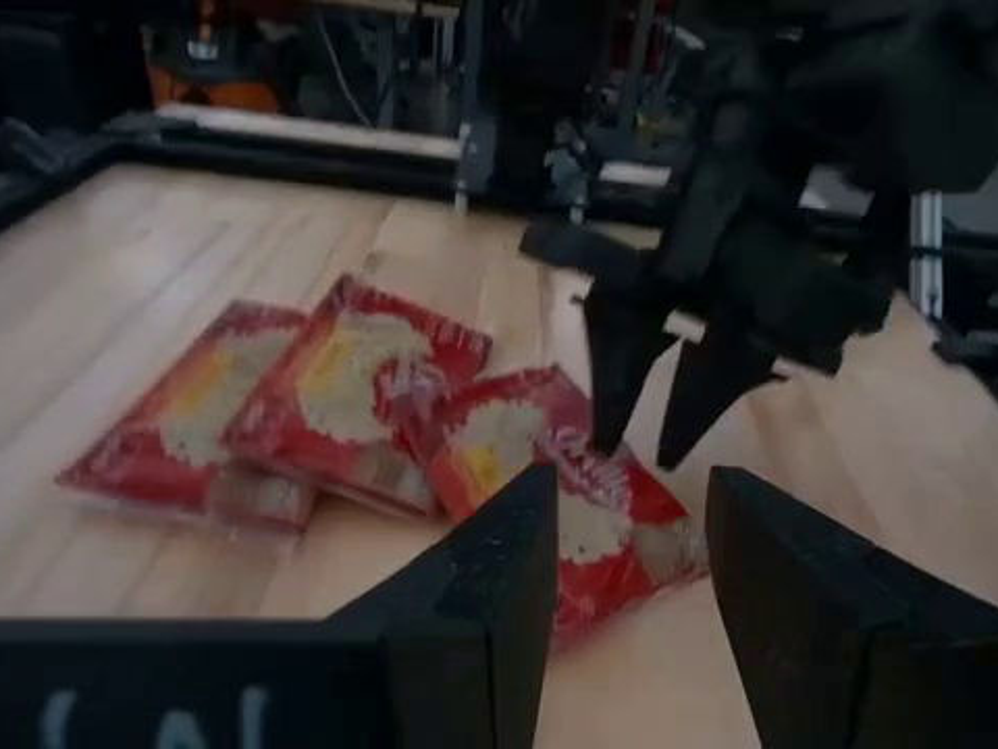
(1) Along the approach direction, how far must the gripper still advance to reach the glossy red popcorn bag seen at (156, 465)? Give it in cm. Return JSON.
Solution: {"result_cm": 17.9}
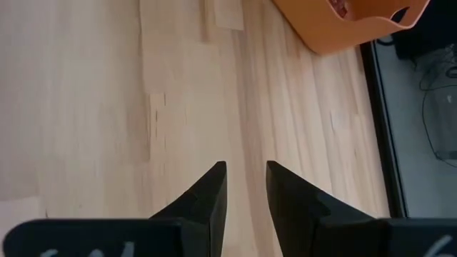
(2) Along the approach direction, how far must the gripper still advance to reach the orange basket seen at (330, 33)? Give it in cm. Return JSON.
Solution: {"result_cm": 24.5}
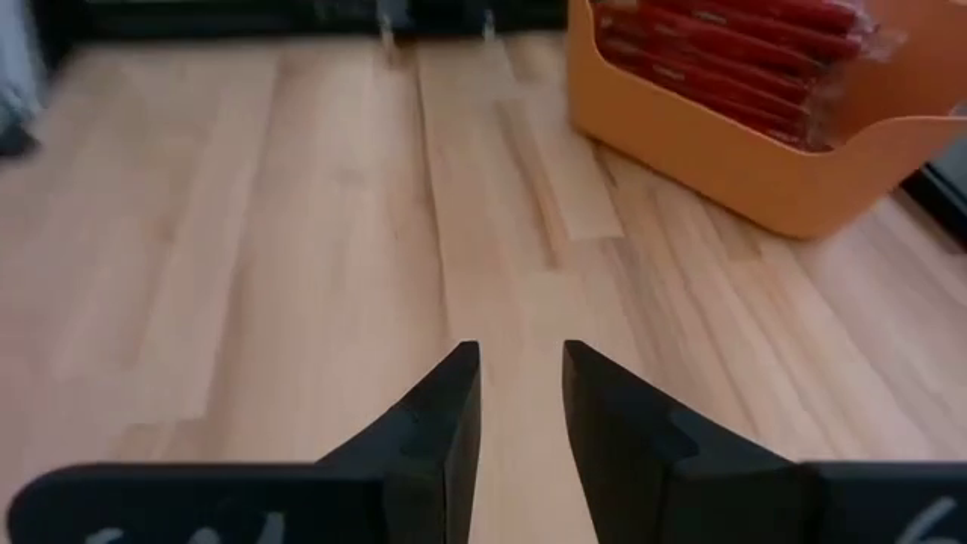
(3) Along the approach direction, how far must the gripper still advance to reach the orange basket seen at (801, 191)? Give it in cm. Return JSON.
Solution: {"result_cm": 22.5}
